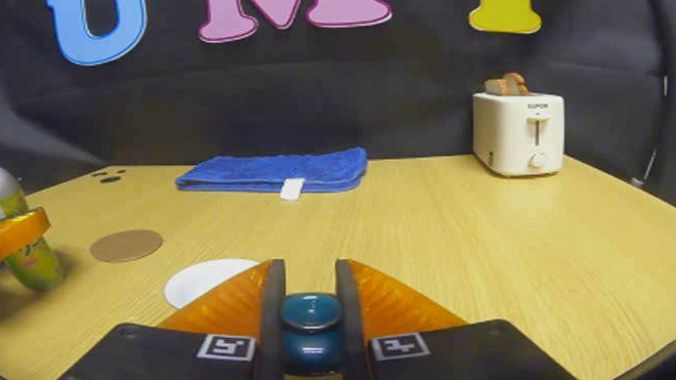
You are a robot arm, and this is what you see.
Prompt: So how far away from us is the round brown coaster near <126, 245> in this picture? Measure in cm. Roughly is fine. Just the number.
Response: 36

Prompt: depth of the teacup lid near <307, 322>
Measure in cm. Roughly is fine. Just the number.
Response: 10

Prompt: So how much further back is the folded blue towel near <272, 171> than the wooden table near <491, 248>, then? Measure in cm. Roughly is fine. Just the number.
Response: 30

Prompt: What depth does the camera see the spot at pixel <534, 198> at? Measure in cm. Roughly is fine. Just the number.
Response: 41

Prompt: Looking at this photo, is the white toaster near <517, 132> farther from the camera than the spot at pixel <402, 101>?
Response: No

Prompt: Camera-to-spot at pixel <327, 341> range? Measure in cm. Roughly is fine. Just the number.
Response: 10

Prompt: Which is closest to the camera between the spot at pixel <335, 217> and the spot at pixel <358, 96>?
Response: spot at pixel <335, 217>

